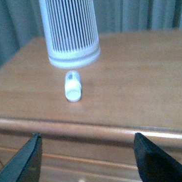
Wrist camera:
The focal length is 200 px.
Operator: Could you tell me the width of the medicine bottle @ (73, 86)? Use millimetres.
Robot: 28 millimetres
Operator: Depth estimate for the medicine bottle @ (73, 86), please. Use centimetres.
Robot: 32.0 centimetres
